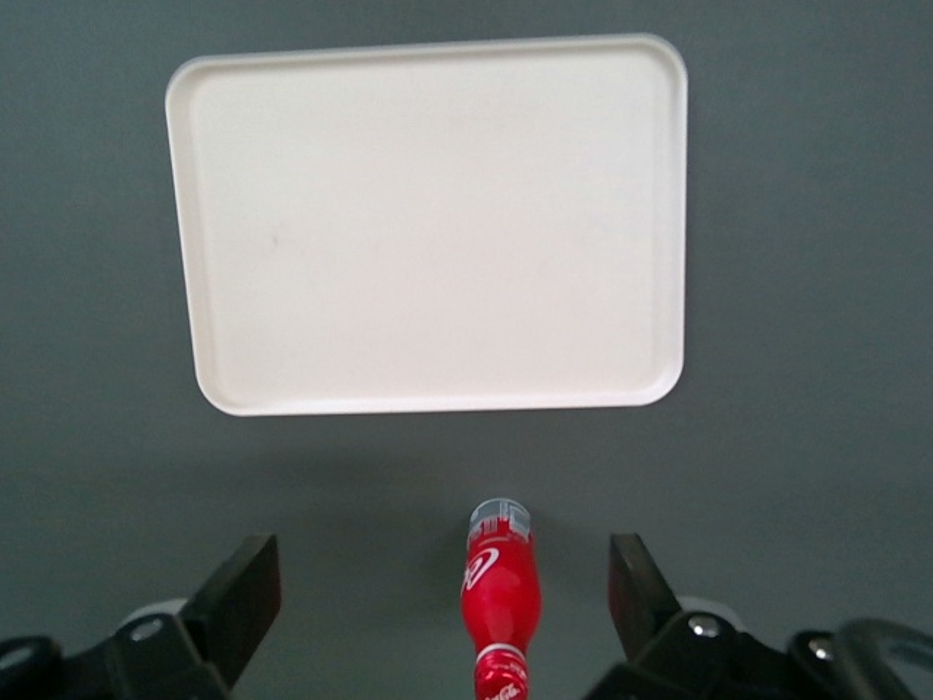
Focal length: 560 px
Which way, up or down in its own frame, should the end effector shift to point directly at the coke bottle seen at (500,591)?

In the gripper's own frame, pointing straight at the coke bottle seen at (500,591) requires the gripper to move down.

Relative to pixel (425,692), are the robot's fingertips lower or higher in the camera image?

In the camera image, the robot's fingertips appear higher than pixel (425,692).

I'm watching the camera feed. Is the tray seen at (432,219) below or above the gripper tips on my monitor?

In the image, the tray seen at (432,219) is above the gripper tips.

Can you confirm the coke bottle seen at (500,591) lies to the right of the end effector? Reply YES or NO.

YES

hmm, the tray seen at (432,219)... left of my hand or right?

To center on the tray seen at (432,219), the arm must translate left.

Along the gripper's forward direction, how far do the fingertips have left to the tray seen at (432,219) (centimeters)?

The forward distance from the fingertips along the tool axis to the tray seen at (432,219) is 28.9 cm.

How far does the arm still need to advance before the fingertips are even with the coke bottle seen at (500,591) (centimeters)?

The forward offset of the coke bottle seen at (500,591) from the gripper's fingertips along the gripper's axis is 17.4 cm.

